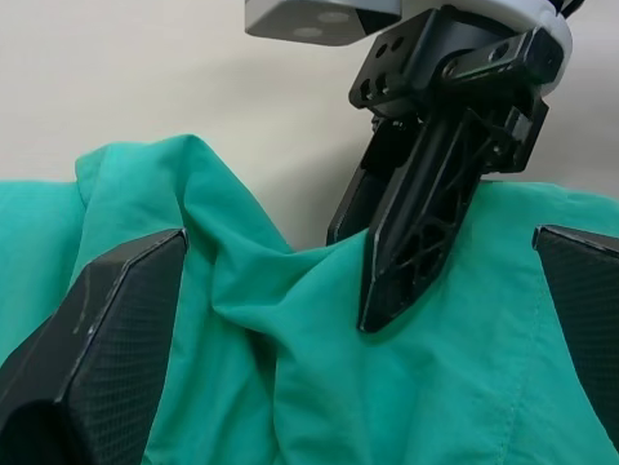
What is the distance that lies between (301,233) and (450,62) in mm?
85

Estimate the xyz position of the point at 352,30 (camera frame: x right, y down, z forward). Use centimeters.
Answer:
(1.4, -6.7, 16.6)

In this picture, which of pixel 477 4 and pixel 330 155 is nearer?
pixel 477 4

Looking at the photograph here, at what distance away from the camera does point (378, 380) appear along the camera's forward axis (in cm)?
16.3

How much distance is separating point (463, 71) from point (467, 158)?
0.03 meters

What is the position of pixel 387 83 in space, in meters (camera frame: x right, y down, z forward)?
(0.026, -0.050, 0.169)

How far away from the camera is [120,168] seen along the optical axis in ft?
0.55

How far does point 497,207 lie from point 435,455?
0.09 meters

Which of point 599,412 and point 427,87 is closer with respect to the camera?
point 599,412

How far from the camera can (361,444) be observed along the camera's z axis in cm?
15.0

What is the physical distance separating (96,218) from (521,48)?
0.456 feet

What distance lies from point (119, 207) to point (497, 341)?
129 millimetres

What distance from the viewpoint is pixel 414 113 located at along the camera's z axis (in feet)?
0.58

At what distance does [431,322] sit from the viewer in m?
0.17

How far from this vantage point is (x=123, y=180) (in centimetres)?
16.5

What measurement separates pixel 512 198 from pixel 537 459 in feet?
0.29

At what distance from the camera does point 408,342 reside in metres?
0.17

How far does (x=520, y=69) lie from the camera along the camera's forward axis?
140 mm

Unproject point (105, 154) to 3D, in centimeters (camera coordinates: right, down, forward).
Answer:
(-7.2, -2.7, 17.6)

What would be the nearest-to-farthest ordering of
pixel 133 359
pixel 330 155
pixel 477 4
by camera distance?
pixel 133 359 < pixel 477 4 < pixel 330 155

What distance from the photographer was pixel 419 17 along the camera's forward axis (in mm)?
161

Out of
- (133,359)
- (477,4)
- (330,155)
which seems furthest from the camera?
(330,155)

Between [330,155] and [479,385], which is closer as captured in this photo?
[479,385]
